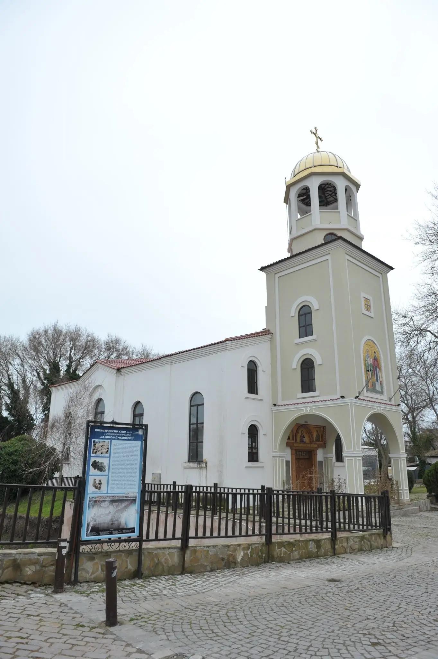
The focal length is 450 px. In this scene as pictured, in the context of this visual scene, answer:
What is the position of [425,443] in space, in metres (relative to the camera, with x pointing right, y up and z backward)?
(18.46, -10.20, -40.12)

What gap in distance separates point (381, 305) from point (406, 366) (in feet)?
28.7

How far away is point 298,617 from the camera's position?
5258 millimetres

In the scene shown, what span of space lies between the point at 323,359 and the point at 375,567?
10.8 m

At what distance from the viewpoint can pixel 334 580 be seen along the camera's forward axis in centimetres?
718

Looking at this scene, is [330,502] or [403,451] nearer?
[330,502]

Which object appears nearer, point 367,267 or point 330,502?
point 330,502

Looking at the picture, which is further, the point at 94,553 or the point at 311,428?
the point at 311,428

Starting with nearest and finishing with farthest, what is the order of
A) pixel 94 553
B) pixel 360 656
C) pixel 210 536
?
1. pixel 360 656
2. pixel 94 553
3. pixel 210 536

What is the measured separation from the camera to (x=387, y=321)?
21.0 m

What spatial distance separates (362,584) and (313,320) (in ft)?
43.9

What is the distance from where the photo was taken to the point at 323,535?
9.77 meters

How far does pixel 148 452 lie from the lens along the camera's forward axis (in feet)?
70.9

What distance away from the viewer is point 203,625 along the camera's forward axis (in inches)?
196

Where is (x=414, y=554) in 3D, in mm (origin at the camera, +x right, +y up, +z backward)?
(4390, -5043, -10078)

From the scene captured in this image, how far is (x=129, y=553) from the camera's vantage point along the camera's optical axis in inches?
269

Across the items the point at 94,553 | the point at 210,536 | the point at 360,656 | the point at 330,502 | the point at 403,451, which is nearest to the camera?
the point at 360,656

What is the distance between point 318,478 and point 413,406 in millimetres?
20611

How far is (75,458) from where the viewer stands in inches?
966

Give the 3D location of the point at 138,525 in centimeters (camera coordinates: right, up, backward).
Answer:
(-121, -297, -682)

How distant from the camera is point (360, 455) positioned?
666 inches

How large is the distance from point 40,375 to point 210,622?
39029 mm

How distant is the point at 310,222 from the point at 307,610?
18524 mm
